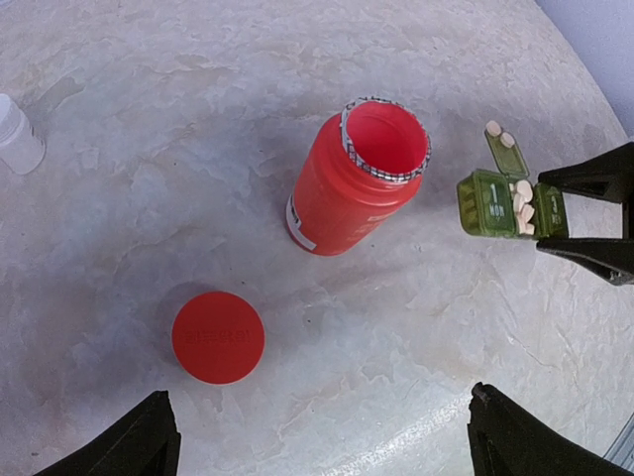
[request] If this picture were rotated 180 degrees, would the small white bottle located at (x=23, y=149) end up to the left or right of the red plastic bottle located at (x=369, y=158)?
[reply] Right
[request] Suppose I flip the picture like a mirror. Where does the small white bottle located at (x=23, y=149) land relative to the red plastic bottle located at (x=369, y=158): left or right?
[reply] Right
